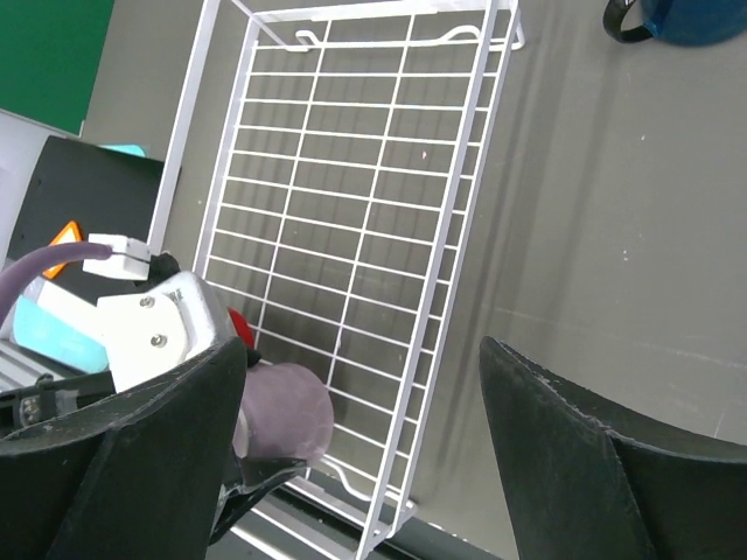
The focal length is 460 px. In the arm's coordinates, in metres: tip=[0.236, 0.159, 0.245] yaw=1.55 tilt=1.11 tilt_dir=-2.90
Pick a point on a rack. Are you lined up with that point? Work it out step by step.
Rack: pixel (364, 104)
Going straight down, the gripper lands at: (504, 357)
Offset right in the picture ~ -0.117 m
Offset up in the picture ~ 0.238 m
Picture right, in the arm's axes = (cos(yaw), sin(yaw)) = (cos(1.55), sin(1.55)) = (0.021, 1.000)
Picture up, in the arm's axes = (-sin(yaw), cos(yaw)) = (-1.000, 0.021)
Move = offset right * picture right + offset up * picture up = -0.117 * (0.021, 1.000) + 0.238 * (-1.000, 0.021) = (-0.240, -0.112) m
Goal = tip + move = (0.236, 0.159) + (-0.240, -0.112) = (-0.004, 0.047) m
Length of the move = sqrt((-0.240)**2 + (-0.112)**2) = 0.265 m
Lined up (within 0.02 m)? 0.265 >= 0.02, so no
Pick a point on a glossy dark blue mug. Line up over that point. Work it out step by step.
Glossy dark blue mug: pixel (681, 22)
Going straight down, the gripper lands at: (504, 357)
Offset right in the picture ~ 0.132 m
Offset up in the picture ~ 0.216 m
Picture right, in the arm's axes = (cos(yaw), sin(yaw)) = (cos(1.55), sin(1.55)) = (0.021, 1.000)
Picture up, in the arm's axes = (-sin(yaw), cos(yaw)) = (-1.000, 0.021)
Move = offset right * picture right + offset up * picture up = 0.132 * (0.021, 1.000) + 0.216 * (-1.000, 0.021) = (-0.213, 0.137) m
Goal = tip + move = (0.236, 0.159) + (-0.213, 0.137) = (0.023, 0.296) m
Length of the move = sqrt((-0.213)**2 + 0.137**2) = 0.253 m
Lined up before the move (within 0.02 m)? 0.253 >= 0.02, so no
